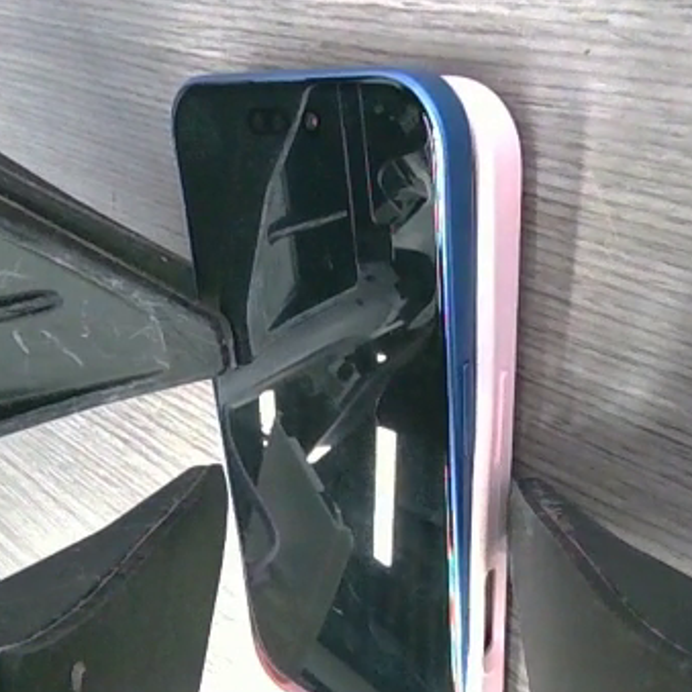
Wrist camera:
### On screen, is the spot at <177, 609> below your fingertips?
yes

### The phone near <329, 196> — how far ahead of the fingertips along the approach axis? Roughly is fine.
3 cm

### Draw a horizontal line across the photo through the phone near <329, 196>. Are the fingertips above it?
no

